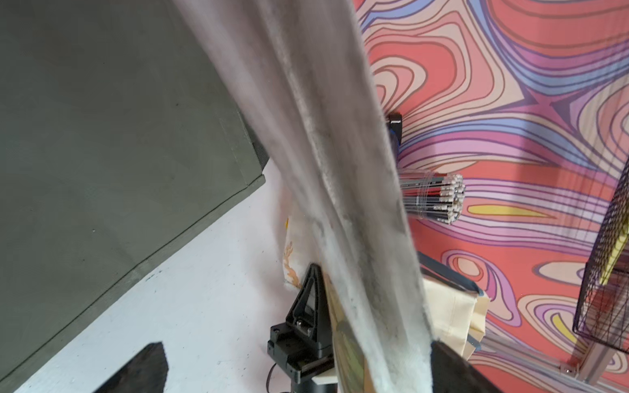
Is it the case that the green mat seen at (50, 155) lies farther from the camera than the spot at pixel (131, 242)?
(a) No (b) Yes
a
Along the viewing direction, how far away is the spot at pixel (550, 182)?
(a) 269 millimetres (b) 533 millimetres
b
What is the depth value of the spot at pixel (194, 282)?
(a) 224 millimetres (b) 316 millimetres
b
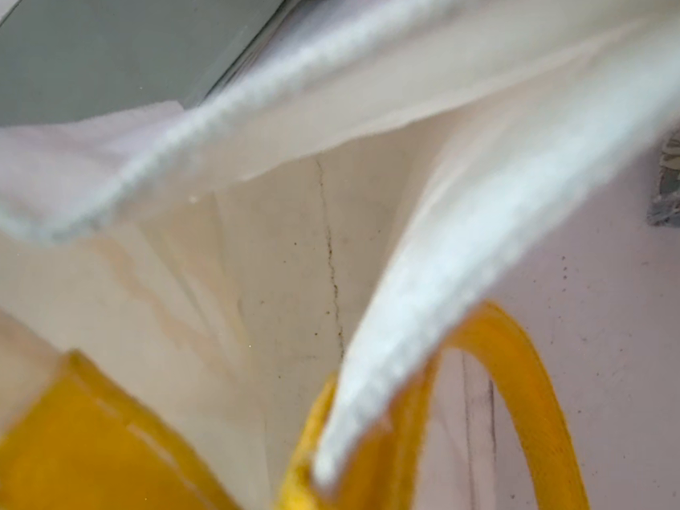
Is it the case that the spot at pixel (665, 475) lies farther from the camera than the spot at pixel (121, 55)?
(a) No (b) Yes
a
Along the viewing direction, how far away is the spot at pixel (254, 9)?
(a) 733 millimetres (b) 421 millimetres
b
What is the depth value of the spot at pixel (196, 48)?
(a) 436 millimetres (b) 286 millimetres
a
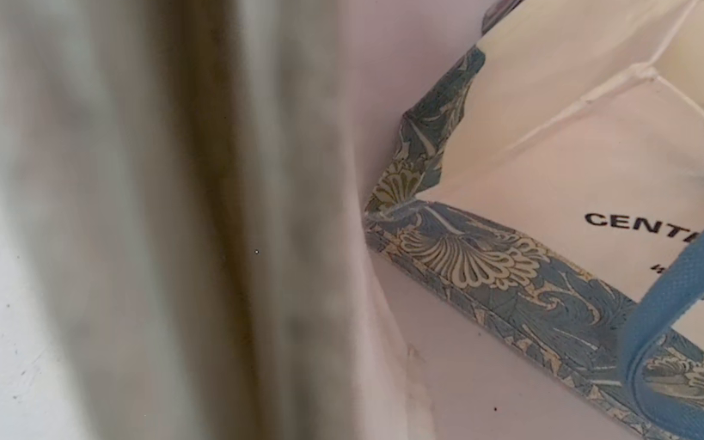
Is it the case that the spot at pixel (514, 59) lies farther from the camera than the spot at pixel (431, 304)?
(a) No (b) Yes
a
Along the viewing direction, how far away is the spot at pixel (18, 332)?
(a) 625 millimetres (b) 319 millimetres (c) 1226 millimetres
b
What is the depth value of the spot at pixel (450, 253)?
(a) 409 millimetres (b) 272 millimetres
a
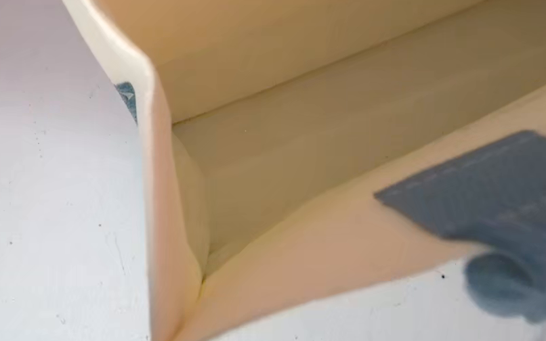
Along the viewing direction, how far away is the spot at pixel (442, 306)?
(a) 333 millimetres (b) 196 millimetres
a
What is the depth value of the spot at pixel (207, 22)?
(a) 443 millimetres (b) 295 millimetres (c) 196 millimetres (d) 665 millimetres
c
